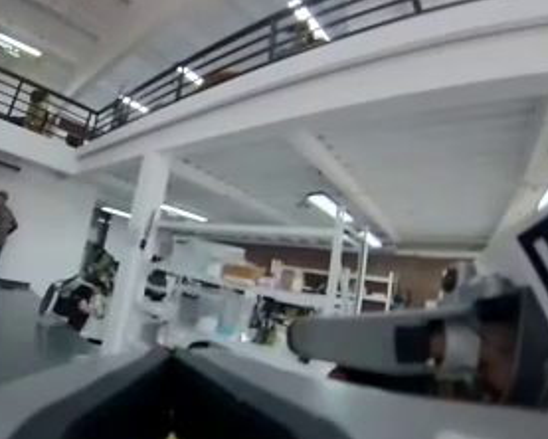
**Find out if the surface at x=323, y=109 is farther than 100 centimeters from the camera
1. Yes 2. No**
1. Yes

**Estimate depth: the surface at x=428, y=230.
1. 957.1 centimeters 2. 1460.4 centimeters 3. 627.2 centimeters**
3. 627.2 centimeters

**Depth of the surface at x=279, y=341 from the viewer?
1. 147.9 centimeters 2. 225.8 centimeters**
2. 225.8 centimeters

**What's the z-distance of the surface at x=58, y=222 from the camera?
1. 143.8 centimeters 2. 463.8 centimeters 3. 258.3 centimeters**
2. 463.8 centimeters

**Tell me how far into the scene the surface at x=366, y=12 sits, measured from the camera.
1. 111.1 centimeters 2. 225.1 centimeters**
2. 225.1 centimeters

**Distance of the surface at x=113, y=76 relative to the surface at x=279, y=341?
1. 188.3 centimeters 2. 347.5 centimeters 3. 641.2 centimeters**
3. 641.2 centimeters

